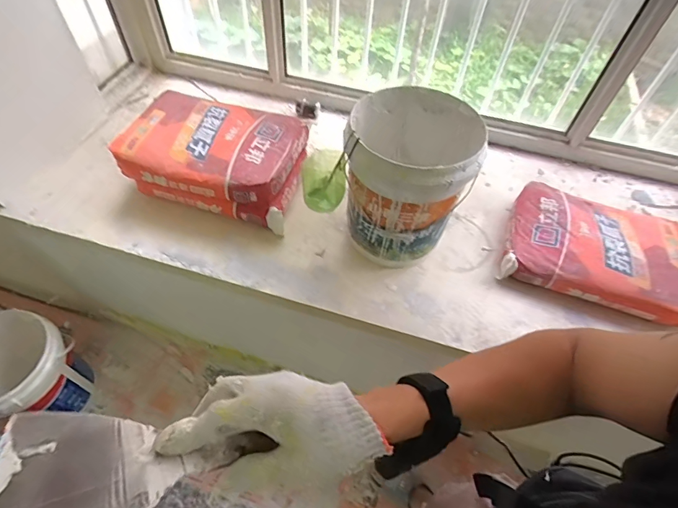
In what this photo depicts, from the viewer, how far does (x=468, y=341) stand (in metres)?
0.93

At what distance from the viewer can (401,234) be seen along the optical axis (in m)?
0.92

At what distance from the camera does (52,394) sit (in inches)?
46.64

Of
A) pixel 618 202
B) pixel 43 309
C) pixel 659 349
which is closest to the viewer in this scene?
pixel 659 349

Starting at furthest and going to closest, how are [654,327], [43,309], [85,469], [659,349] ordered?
1. [43,309]
2. [654,327]
3. [659,349]
4. [85,469]

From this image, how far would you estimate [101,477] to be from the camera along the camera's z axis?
10.27 inches

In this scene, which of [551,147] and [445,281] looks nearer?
[445,281]

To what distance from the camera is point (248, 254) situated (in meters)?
1.06

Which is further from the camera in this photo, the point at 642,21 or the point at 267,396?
the point at 642,21

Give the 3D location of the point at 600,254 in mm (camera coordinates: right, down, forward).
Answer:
(665, 2, 995)

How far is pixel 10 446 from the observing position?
0.26 metres

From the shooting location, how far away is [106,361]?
149.0cm

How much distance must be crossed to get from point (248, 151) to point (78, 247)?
57.2cm

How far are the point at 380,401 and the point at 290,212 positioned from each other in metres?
0.84

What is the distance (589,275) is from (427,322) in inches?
16.75

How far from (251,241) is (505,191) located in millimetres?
828

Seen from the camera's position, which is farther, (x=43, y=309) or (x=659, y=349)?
(x=43, y=309)

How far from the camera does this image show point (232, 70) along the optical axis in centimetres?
151.0

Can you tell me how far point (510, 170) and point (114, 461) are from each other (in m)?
1.34

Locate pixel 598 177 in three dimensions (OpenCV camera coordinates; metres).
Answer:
(0.886, -0.261, 1.336)

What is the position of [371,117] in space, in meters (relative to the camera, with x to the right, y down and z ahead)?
(0.080, -0.334, 0.959)

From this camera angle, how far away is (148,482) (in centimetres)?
26.7

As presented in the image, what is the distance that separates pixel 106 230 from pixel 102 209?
0.305ft
